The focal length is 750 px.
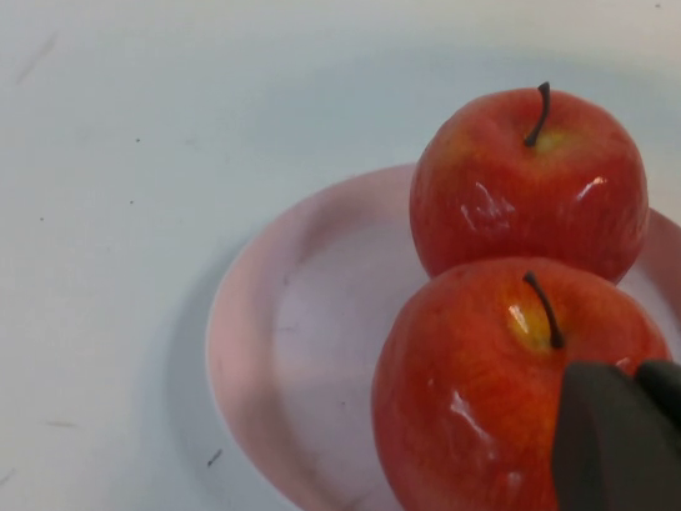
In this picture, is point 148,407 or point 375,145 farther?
point 375,145

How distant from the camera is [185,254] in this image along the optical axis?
32.4cm

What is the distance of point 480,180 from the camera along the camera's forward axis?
0.232m

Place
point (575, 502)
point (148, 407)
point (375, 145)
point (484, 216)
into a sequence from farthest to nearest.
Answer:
point (375, 145) > point (148, 407) > point (484, 216) > point (575, 502)

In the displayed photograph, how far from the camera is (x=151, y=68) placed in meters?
0.449

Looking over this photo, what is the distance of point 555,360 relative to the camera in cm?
18.0

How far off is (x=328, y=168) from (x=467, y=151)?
13.3 cm

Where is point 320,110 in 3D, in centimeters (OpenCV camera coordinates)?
(-1.1, -7.7, 40.1)

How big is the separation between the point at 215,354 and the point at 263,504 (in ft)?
0.176

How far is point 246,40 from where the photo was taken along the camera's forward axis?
0.467m

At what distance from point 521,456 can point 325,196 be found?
172 mm

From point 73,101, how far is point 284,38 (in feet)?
0.432

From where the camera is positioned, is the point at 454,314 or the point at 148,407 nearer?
the point at 454,314

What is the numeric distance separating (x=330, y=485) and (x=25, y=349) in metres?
0.135

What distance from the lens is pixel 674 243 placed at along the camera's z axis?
0.962ft

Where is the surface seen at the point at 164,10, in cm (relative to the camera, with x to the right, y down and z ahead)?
(-11.7, -16.3, 50.4)

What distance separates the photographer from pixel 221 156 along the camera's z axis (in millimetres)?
376

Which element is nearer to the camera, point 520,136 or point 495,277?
point 495,277

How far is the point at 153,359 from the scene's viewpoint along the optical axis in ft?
0.925

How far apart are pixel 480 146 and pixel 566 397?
0.138m

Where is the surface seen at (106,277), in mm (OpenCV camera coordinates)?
(-98, 9, 317)

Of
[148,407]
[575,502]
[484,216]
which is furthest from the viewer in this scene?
[148,407]

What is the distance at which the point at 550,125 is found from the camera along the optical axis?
240mm
